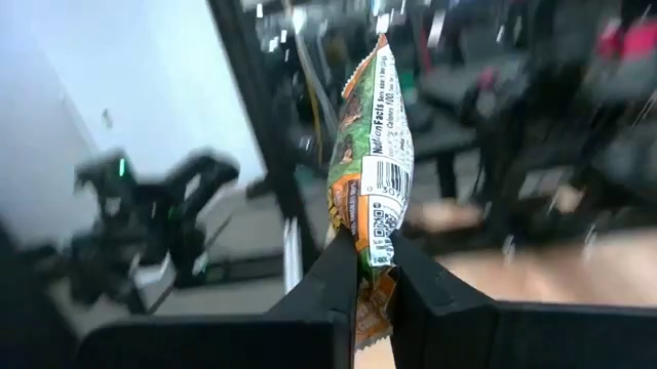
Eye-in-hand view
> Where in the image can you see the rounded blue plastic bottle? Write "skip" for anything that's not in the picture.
skip
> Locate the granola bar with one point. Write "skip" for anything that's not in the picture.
column 371, row 154
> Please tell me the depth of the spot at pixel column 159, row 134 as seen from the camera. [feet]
Maybe 9 feet.
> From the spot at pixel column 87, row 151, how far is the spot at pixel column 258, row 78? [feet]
About 9 feet apart.
